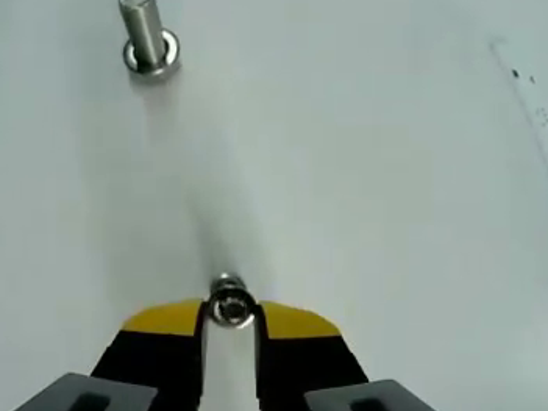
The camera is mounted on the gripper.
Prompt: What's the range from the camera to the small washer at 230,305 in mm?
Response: about 125mm

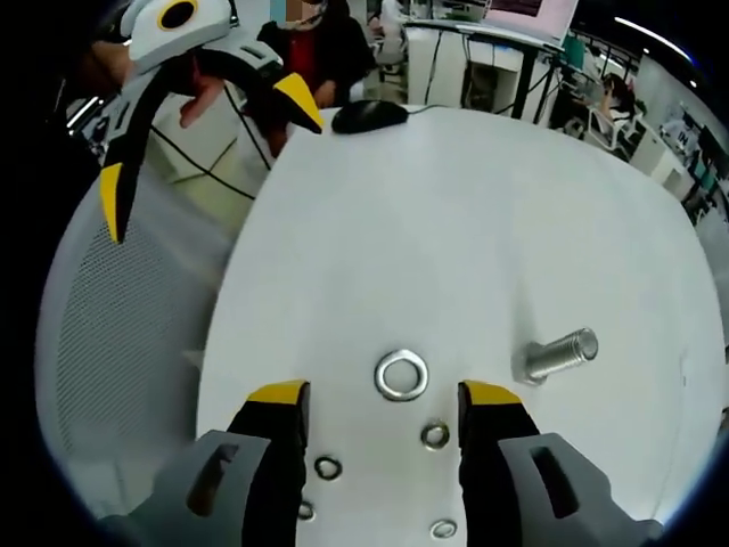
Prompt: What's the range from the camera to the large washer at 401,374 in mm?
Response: about 147mm

